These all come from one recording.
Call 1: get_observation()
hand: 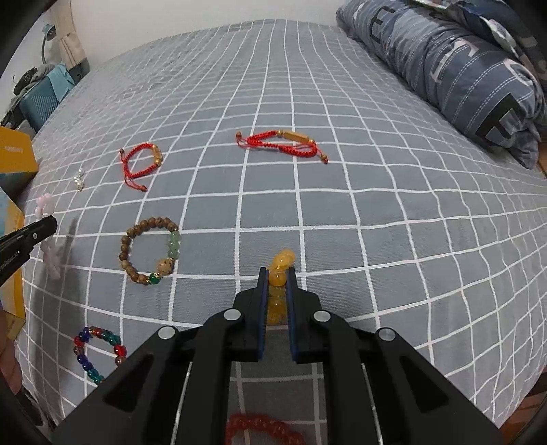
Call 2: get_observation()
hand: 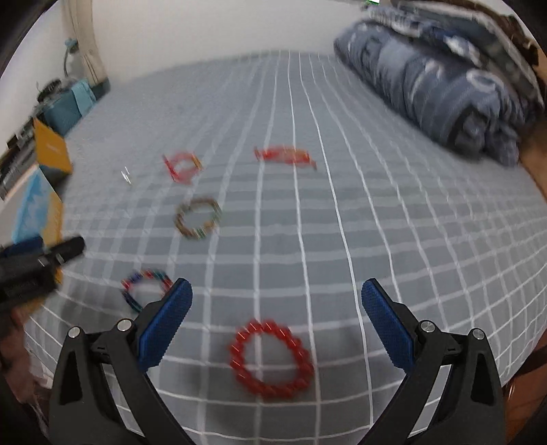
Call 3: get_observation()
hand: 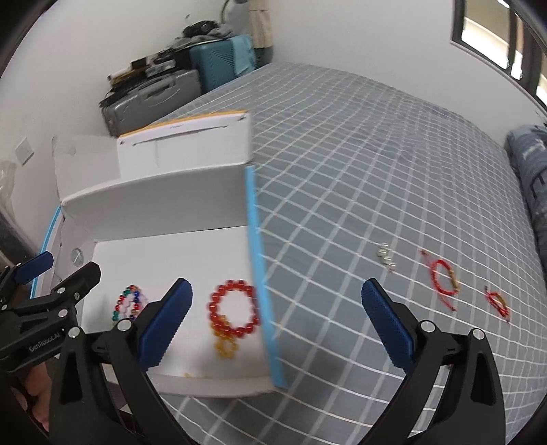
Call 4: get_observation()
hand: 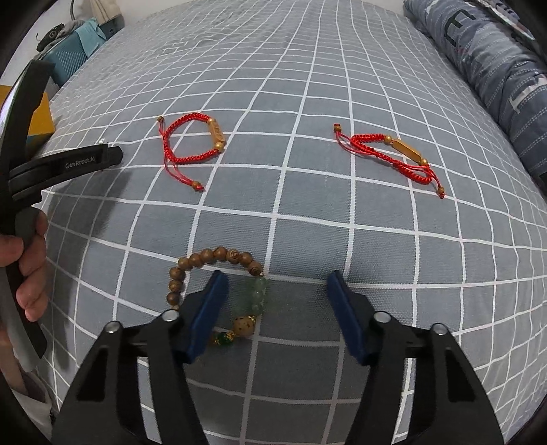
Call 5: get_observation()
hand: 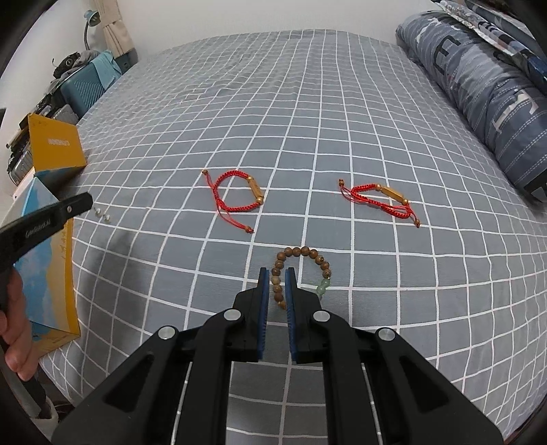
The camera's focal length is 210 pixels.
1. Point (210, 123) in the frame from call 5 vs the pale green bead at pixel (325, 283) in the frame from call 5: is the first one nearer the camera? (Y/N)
N
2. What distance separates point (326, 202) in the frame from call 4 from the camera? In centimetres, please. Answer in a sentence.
The estimated depth of point (326, 202) in the frame from call 4 from the camera is 13.3 centimeters.
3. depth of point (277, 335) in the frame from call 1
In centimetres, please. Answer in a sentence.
From the lens, point (277, 335) in the frame from call 1 is about 12.4 centimeters away.
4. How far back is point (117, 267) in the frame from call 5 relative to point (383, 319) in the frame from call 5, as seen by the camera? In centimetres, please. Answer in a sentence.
Relative to point (383, 319) in the frame from call 5, point (117, 267) in the frame from call 5 is further back by 3.7 centimeters.
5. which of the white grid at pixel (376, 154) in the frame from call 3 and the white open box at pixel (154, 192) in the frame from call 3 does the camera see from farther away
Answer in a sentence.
Of the white grid at pixel (376, 154) in the frame from call 3 and the white open box at pixel (154, 192) in the frame from call 3, the camera is farther from the white grid.
